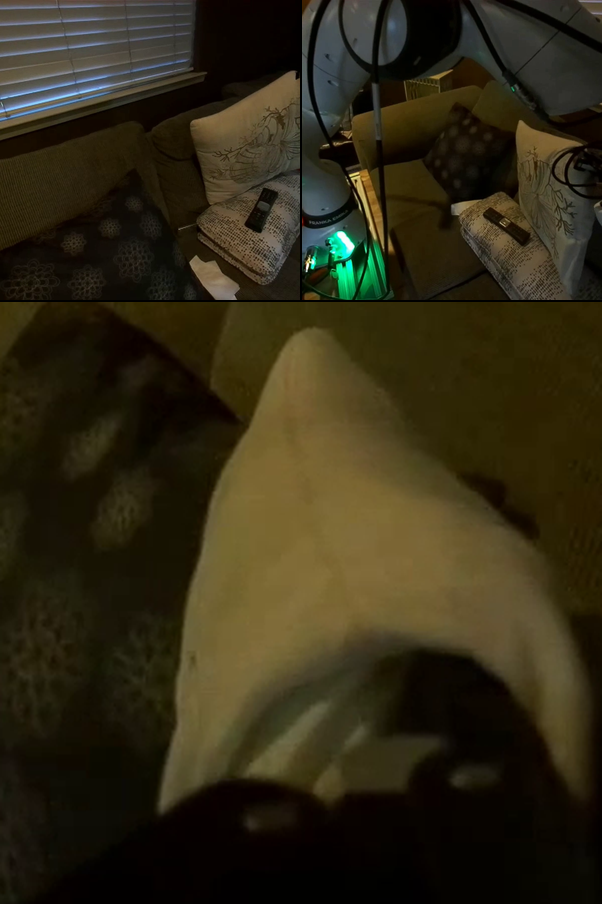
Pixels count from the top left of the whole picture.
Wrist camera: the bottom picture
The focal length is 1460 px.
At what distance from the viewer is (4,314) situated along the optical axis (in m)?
1.219

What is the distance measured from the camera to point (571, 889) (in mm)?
106

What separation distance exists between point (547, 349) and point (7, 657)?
370 mm

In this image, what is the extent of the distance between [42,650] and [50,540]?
3.08 inches

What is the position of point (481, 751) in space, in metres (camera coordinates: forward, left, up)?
(0.134, -0.016, -0.013)

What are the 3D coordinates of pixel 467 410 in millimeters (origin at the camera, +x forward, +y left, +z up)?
(753, -85, 100)

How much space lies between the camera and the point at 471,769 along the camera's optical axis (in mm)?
130

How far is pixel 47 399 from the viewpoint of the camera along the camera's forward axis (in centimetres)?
99.8

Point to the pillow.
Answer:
(348, 520)

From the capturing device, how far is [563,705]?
143mm

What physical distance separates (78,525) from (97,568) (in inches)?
1.87

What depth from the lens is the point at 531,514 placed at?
68.4 cm

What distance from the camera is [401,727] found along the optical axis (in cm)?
14.0

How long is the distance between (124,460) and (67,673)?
0.478 ft

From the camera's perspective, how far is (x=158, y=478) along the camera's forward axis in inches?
33.20

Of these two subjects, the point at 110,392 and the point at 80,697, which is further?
the point at 110,392
